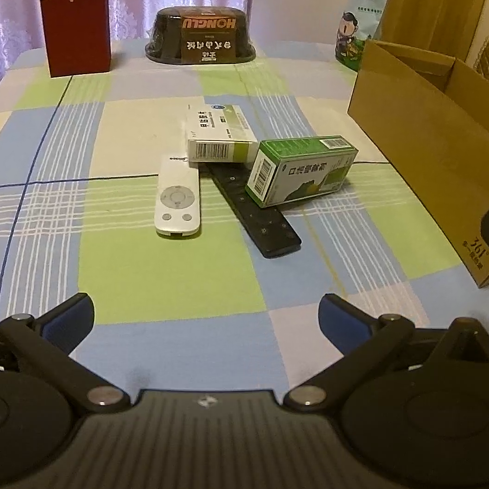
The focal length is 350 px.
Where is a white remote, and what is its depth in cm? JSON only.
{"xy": [179, 200], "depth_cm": 31.9}
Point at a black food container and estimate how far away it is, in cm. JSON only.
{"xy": [200, 35], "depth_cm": 55.0}
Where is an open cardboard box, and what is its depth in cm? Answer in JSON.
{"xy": [461, 149], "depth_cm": 28.4}
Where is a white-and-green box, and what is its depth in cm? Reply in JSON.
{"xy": [219, 132], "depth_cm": 35.5}
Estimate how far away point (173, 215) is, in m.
0.31
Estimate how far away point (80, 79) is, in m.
0.52
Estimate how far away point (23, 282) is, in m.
0.26
